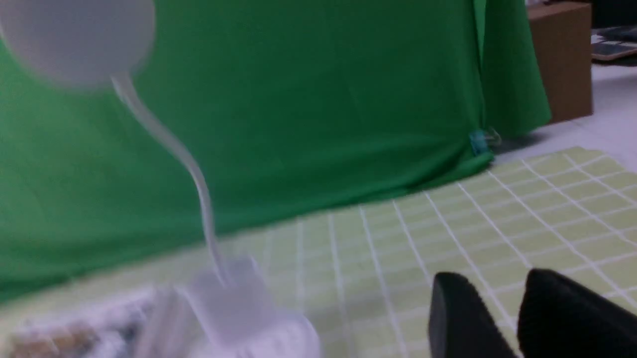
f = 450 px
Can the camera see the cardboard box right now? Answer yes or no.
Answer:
yes
